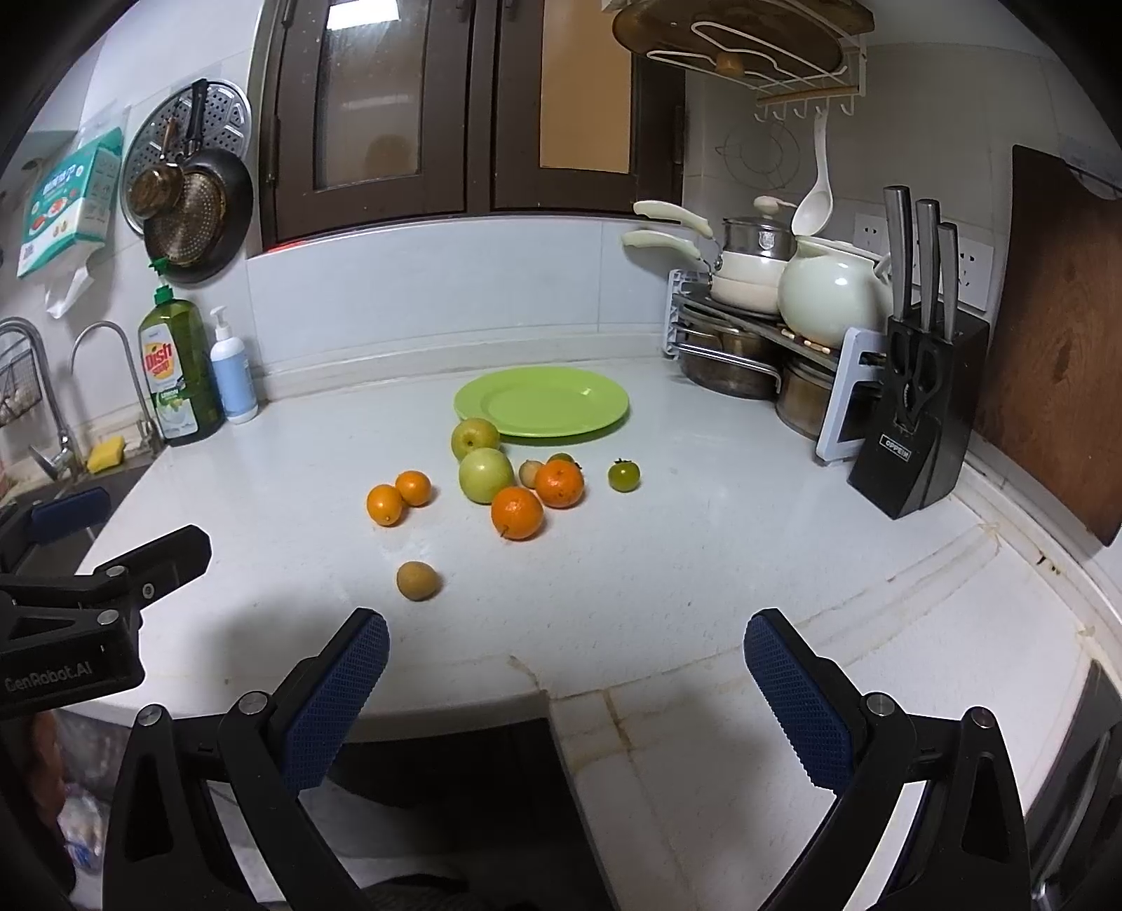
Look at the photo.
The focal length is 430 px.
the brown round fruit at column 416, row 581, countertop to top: 2.3 centimetres
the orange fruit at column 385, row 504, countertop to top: 2.9 centimetres
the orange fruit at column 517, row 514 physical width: 4.1 centimetres
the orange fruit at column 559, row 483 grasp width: 4.1 centimetres
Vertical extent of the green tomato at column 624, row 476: 2.3 centimetres
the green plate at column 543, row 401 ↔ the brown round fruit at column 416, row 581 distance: 34.6 centimetres
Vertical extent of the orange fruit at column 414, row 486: 2.7 centimetres
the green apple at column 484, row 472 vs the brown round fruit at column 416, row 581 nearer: the brown round fruit
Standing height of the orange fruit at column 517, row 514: 3.8 centimetres
